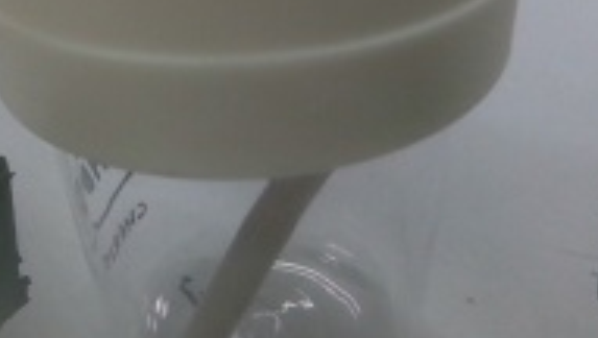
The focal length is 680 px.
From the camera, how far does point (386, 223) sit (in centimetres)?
20.5

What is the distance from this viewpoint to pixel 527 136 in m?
0.24

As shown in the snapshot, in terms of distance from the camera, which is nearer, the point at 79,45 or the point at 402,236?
the point at 79,45

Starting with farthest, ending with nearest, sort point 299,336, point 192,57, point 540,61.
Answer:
point 540,61
point 299,336
point 192,57

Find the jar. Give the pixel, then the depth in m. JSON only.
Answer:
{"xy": [245, 4], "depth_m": 0.070}

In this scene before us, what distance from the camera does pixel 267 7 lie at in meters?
0.07

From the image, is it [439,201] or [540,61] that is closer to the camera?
[439,201]

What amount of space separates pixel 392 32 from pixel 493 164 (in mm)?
160

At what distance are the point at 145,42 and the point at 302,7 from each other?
0.056 feet

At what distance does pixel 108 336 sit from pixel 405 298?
0.08m

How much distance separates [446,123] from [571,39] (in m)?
0.23

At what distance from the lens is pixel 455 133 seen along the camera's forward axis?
241 mm

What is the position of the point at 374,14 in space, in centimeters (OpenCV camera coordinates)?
(0.8, -1.7, 7.4)

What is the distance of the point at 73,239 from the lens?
19.7cm

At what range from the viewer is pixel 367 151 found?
0.273ft

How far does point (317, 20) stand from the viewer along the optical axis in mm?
72

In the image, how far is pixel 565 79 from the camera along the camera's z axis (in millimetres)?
267

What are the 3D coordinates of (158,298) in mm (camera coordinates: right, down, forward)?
(-38, 34, 180)
